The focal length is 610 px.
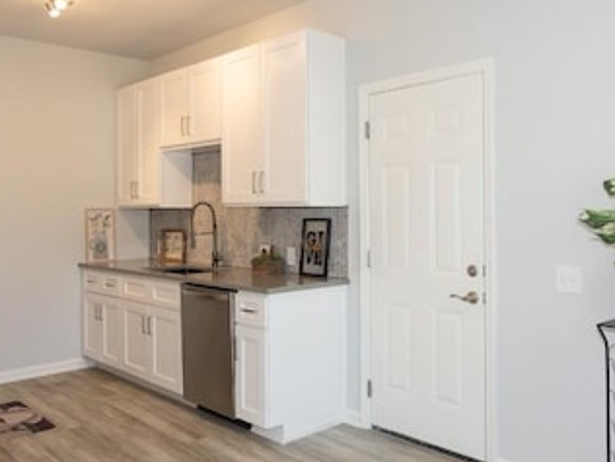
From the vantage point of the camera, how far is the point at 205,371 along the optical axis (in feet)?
13.1

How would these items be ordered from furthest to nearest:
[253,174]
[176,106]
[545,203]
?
1. [176,106]
2. [253,174]
3. [545,203]

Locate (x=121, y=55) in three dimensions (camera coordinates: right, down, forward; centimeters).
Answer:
(-168, -160, 566)

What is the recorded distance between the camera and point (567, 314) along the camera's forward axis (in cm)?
276

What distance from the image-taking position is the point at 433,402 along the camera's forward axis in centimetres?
340

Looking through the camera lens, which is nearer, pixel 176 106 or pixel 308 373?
pixel 308 373

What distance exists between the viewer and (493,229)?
303cm

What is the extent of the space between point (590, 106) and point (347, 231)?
5.55ft

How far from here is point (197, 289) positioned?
4035mm

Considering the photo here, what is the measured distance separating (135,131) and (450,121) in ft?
10.2

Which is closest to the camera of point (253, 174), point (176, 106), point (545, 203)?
point (545, 203)

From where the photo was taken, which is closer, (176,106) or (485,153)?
(485,153)

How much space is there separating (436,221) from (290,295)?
0.96 m

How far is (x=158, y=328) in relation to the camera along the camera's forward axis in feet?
14.6

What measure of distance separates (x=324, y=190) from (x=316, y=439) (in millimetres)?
1469

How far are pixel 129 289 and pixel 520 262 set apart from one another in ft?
10.0

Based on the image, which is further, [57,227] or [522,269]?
[57,227]

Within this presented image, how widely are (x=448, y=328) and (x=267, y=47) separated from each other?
81.3 inches

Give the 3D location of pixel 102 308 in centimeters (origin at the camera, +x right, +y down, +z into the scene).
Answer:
(-165, 62, 517)

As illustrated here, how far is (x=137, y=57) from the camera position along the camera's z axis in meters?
5.74

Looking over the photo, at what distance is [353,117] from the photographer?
378 centimetres

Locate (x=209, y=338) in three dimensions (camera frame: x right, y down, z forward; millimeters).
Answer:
(-603, 662, 3938)

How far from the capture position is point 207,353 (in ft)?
13.0
